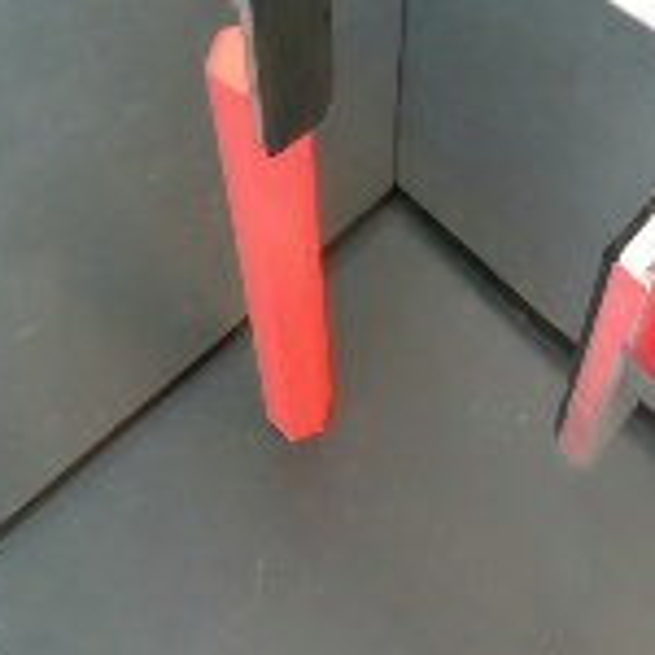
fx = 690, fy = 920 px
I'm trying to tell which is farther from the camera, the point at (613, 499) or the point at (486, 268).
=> point at (486, 268)
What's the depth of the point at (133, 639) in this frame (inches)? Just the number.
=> 11.5
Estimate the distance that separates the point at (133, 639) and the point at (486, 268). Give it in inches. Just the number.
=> 9.2
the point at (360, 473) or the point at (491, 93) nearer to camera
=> point at (360, 473)
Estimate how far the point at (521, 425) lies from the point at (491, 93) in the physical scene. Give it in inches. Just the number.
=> 5.6
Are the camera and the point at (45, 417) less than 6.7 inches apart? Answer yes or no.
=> No
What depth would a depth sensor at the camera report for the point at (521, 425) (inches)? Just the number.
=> 13.1
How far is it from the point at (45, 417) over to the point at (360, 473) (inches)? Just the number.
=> 5.8
